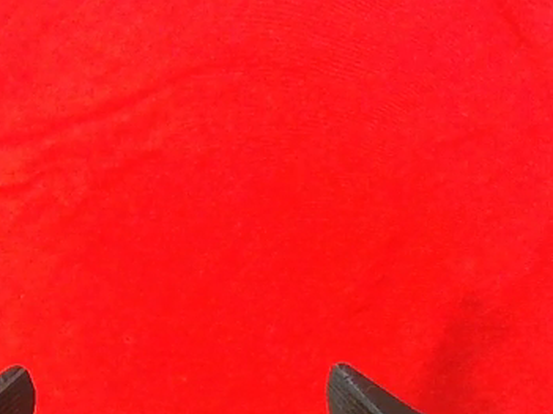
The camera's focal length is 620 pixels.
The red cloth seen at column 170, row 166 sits 166 millimeters from the gripper's fingertips.
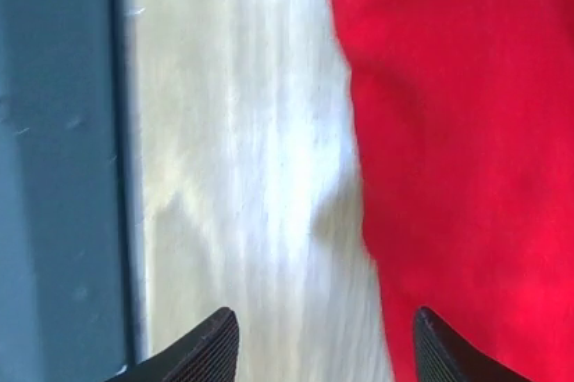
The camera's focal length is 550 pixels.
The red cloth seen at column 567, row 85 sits 95 millimeters from the gripper's fingertips.
